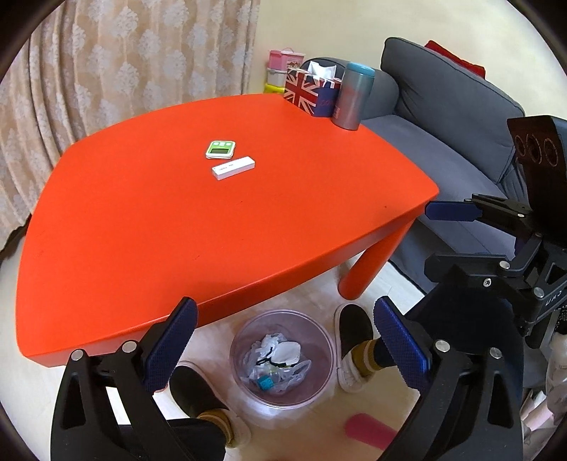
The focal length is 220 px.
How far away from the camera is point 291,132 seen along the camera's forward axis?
37.8 centimetres

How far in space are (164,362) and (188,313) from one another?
0.103 ft

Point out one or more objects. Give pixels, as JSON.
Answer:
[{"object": "clear round plastic bin", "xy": [245, 337]}]

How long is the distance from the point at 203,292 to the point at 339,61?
724 millimetres

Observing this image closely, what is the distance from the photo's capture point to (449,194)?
465mm

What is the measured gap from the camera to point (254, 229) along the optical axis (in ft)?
0.73

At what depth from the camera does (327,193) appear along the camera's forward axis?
0.902 ft

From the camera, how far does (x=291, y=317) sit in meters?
0.47

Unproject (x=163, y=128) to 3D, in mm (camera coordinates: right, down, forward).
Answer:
(-246, -223, 345)

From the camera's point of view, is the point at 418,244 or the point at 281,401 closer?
the point at 281,401

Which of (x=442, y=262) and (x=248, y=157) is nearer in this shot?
(x=442, y=262)

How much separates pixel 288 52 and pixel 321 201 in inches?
58.26

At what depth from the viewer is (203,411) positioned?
364mm

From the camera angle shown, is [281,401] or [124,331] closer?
[124,331]

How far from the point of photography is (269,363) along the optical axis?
19.18 inches

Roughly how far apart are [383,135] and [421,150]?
145 mm

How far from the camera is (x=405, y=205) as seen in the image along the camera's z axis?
11.43 inches

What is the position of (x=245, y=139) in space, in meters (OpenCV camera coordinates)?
(-0.069, -0.173, 0.340)
